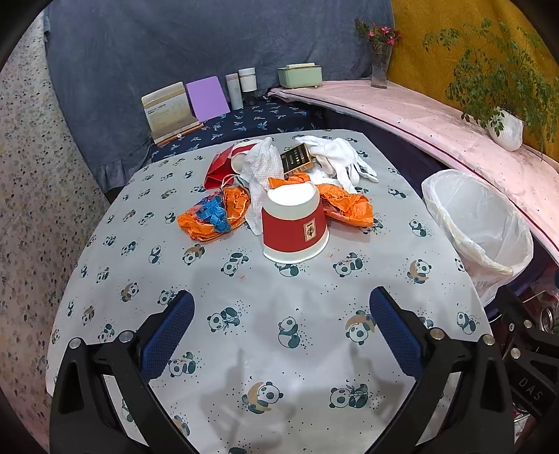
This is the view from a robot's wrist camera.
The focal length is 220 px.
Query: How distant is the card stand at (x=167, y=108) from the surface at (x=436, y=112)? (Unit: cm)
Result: 113.0 centimetres
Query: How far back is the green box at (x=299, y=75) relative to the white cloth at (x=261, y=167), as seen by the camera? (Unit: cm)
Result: 50.2 centimetres
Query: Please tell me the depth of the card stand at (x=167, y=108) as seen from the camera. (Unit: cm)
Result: 76.1 centimetres
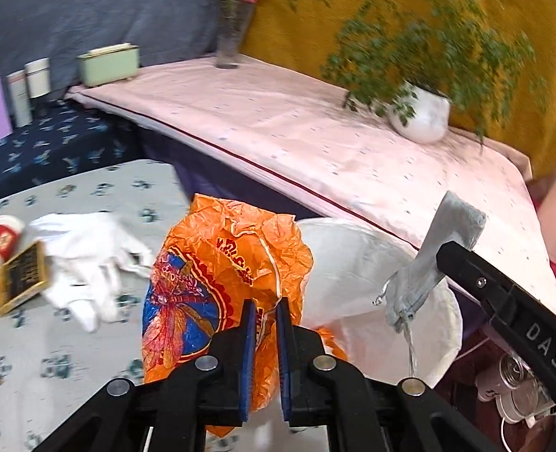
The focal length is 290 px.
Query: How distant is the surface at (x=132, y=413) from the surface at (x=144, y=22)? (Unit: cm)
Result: 117.6 centimetres
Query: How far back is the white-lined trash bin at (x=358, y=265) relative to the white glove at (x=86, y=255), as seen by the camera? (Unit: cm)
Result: 17.4 centimetres
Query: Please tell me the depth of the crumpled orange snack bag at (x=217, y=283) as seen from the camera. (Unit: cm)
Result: 13.0 centimetres
